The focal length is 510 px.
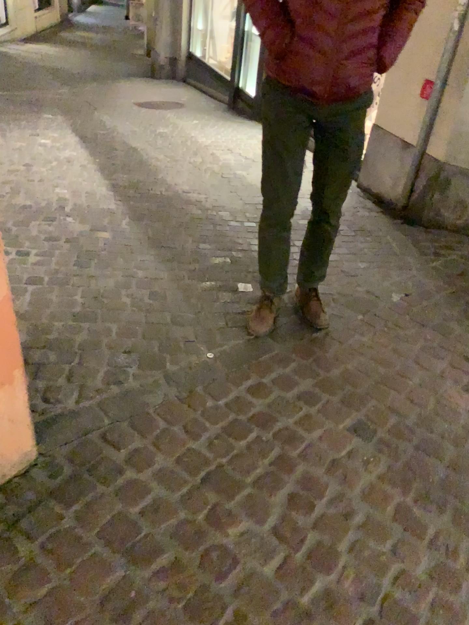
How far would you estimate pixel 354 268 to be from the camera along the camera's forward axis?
113 inches

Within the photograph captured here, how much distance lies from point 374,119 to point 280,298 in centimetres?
240

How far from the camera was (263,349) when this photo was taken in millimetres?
2105

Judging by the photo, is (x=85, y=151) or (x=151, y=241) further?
(x=85, y=151)

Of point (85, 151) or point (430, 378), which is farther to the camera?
point (85, 151)

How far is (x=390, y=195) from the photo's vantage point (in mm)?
3840

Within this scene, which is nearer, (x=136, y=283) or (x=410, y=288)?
(x=136, y=283)

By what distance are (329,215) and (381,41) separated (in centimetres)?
65

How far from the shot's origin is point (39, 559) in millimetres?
1238

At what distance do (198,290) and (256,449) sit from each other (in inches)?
40.1

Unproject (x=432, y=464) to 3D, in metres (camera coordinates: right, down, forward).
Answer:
(0.65, 0.52, 1.69)

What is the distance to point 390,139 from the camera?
12.8 feet

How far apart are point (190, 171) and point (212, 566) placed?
3.68m

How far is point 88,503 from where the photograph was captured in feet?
4.54

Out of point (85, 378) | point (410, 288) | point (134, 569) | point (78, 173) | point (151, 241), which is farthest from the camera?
point (78, 173)

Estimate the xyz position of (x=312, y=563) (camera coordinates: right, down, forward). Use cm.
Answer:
(21, 67, 134)

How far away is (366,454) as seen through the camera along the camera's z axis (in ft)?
5.56

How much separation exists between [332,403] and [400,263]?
1423mm

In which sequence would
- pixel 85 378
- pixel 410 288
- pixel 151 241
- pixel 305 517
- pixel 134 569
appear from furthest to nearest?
pixel 151 241, pixel 410 288, pixel 85 378, pixel 305 517, pixel 134 569

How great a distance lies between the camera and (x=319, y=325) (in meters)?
2.30

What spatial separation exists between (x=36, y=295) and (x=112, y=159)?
2700 millimetres

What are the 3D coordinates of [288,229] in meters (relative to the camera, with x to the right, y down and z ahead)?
(0.22, -0.30, 2.03)

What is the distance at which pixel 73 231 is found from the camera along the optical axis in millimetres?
2988
